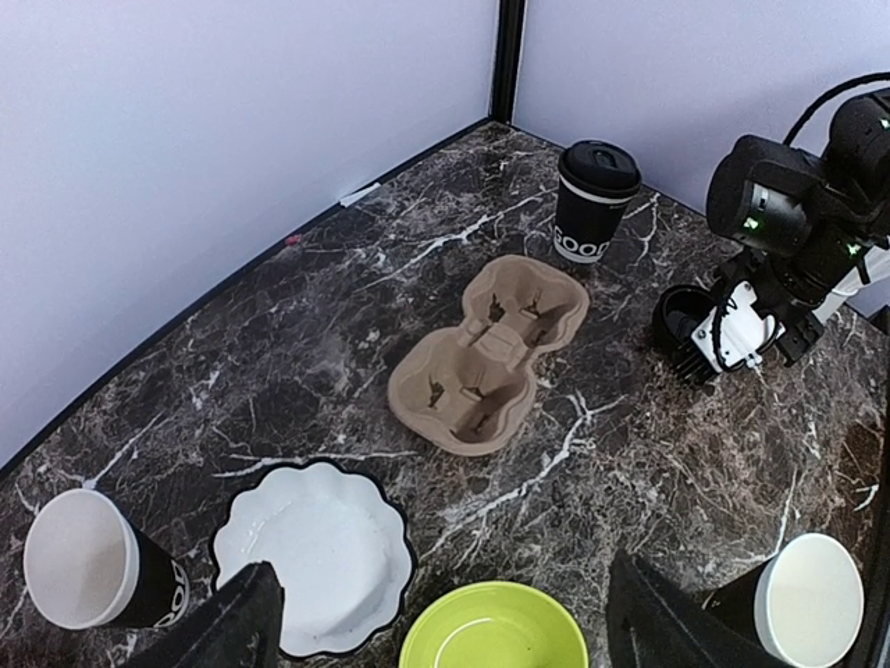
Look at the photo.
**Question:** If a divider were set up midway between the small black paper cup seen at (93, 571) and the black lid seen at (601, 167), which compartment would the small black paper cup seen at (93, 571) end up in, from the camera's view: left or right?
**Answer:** left

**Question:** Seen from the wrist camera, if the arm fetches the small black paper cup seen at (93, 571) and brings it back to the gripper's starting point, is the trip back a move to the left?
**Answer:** no

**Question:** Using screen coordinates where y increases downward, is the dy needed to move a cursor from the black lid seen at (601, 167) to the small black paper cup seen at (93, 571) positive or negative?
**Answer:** positive

